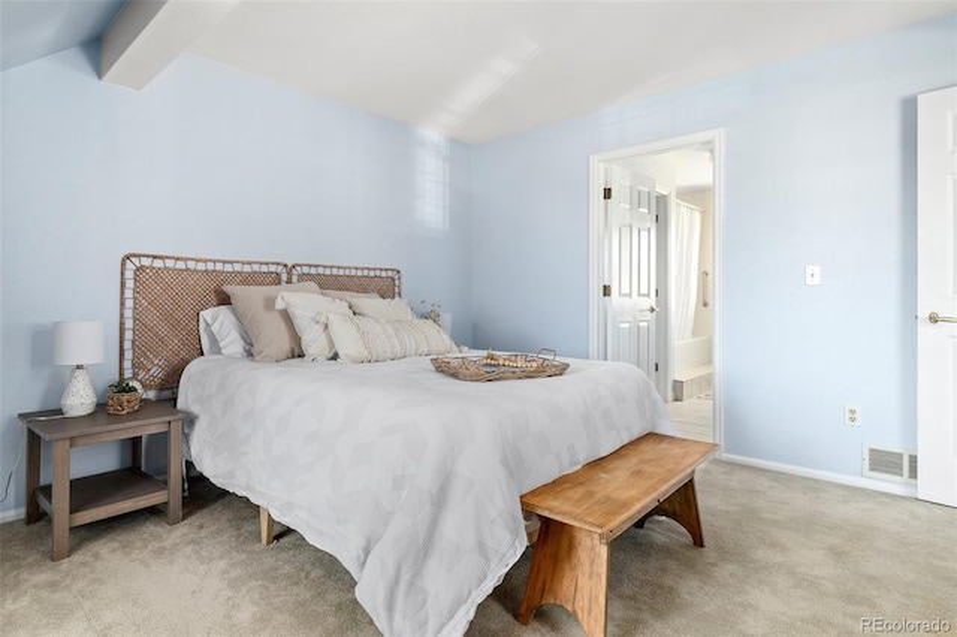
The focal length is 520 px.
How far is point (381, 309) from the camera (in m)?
3.09
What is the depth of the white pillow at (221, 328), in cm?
289.1
